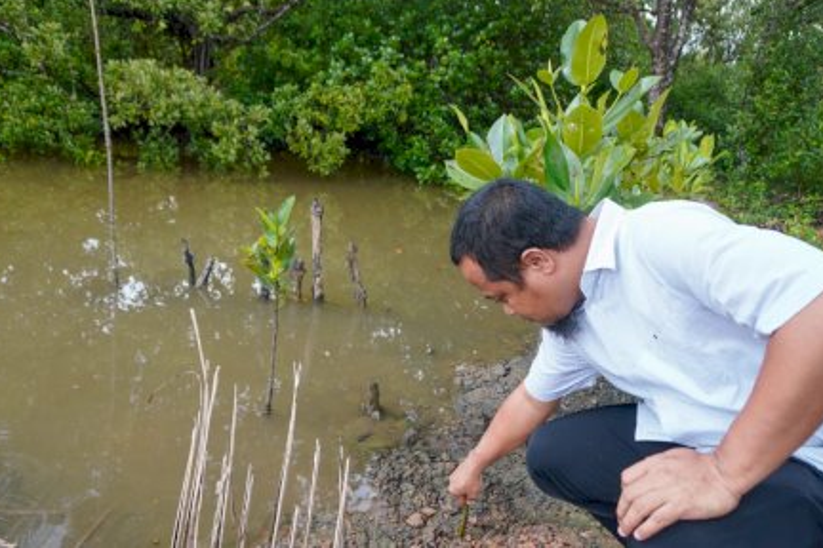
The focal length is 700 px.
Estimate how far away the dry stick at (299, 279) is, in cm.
463.1
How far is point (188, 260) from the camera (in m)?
4.707
